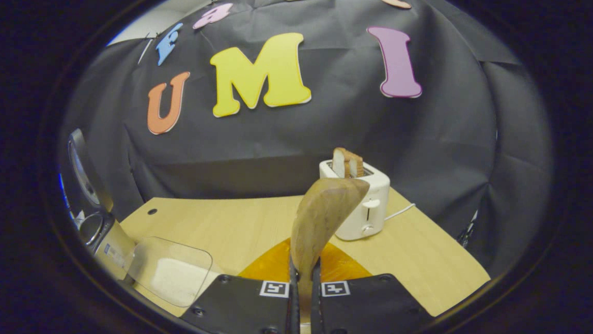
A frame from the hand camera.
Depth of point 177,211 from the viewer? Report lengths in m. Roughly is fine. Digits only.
0.54
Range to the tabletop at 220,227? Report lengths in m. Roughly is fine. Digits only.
0.44
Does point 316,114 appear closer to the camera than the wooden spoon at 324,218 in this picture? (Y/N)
N
